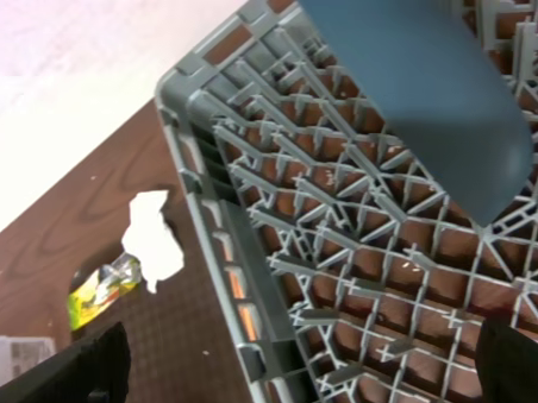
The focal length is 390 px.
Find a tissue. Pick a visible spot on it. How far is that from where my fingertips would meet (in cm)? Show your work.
Where the fingertips would meet: at (304, 353), depth ≈ 9.5 cm
Tissue: at (149, 241), depth ≈ 50.4 cm
Forward = object depth - fingertip depth = 50.4 - 9.5 = 40.9 cm
Right of the fingertips ≈ -20.4 cm
Down from the fingertips ≈ 0.4 cm
Total distance = √(forward² + right² + down²) = √(40.9² + (-20.4)² + 0.4²) = 45.7 cm
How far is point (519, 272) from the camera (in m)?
0.317
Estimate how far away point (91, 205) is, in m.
0.611
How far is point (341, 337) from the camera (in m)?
0.382
